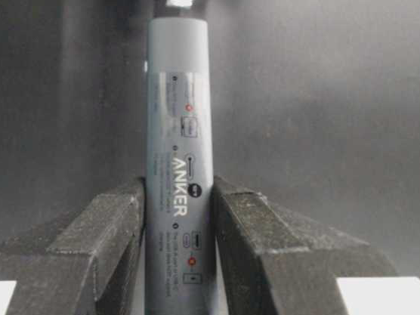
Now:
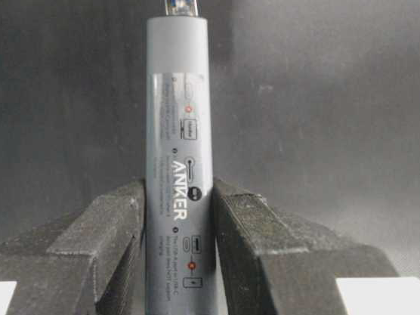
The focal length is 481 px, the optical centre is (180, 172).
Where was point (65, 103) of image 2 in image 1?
[62, 34]
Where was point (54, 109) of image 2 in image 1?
[50, 38]
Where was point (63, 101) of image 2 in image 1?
[61, 32]
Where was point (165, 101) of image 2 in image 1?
moved
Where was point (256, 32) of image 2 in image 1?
[266, 6]
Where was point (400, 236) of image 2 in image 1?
[374, 229]
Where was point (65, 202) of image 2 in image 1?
[41, 137]
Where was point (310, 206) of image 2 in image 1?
[291, 186]
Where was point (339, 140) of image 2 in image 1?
[329, 125]
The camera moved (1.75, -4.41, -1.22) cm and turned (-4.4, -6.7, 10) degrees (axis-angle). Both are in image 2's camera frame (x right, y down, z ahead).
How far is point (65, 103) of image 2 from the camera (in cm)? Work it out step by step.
Same point in image 1: (62, 34)
Lens distortion: small
With the camera's turn undone = (62, 34) rotated by (4.4, 6.7, -10) degrees = (93, 15)
Disparity in y = 15 - 103 = -88 px
Pixels from centre = 15 - 172 = -157 px
Depth = (focal length * move down - pixels from centre * move ahead) / disparity = (481 * (-4.41) - (-157) * (-1.22)) / (-88) = (-2121.21 - 191.54) / (-88) = -2312.75 / (-88) = 26.3 cm
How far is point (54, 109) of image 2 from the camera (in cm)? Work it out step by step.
Same point in image 1: (50, 38)
Lens distortion: small
With the camera's turn undone = (50, 38) rotated by (4.4, 6.7, -10) degrees = (82, 22)
Disparity in y = 22 - 109 = -87 px
Pixels from centre = 22 - 172 = -150 px
Depth = (focal length * move down - pixels from centre * move ahead) / disparity = (481 * (-4.41) - (-150) * (-1.22)) / (-87) = (-2121.21 - 183) / (-87) = -2304.21 / (-87) = 26.5 cm
